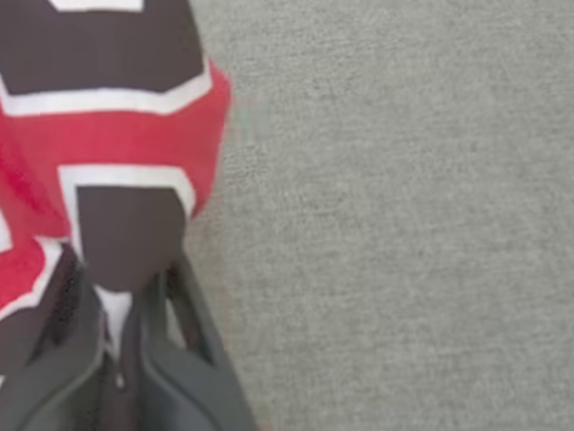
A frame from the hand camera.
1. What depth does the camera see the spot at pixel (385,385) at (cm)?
18.7
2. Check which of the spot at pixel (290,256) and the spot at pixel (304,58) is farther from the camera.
spot at pixel (304,58)
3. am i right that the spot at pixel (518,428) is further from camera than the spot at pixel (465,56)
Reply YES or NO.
NO
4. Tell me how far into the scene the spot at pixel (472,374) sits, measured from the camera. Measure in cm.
19.1
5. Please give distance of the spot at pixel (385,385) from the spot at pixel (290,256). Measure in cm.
4.1
